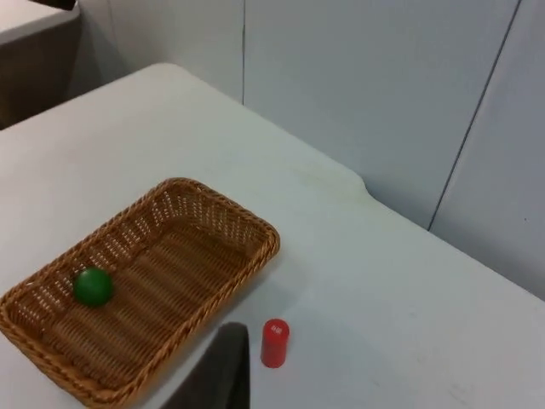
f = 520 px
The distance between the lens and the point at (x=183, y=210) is 74.0 cm.
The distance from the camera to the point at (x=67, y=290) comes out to 63.1 cm.
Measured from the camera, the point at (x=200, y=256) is 70.7 cm away.
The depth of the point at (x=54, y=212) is 75.7 cm.
